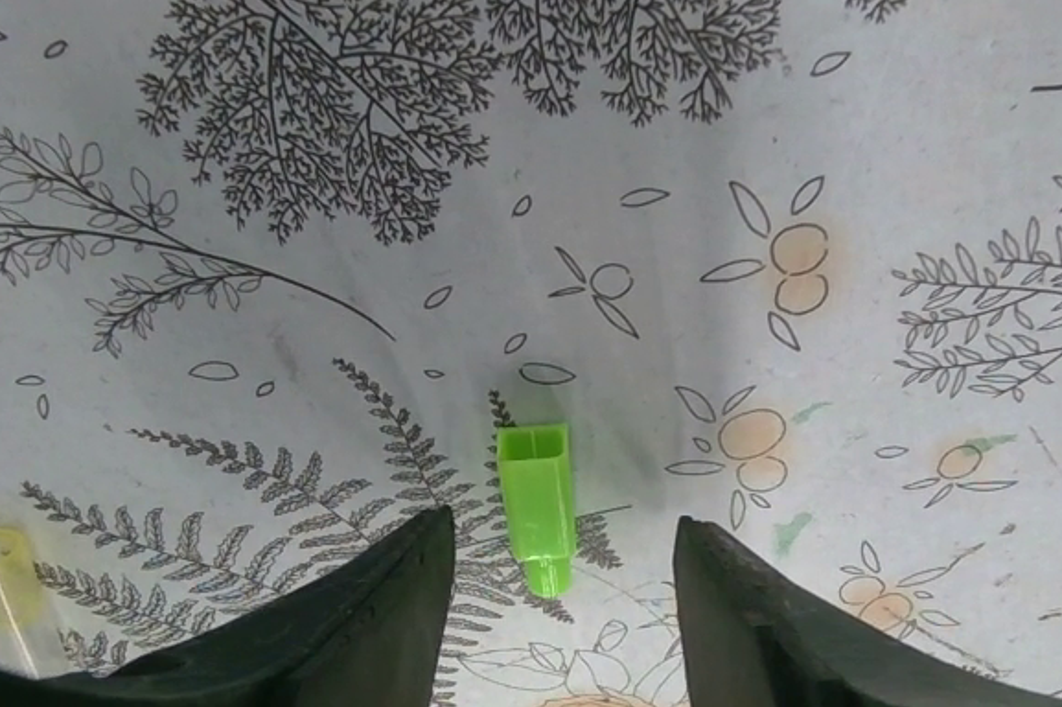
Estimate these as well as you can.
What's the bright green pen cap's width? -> The width across the bright green pen cap works out to 0.5 in.
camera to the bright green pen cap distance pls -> The z-distance from the camera to the bright green pen cap is 5.8 in.
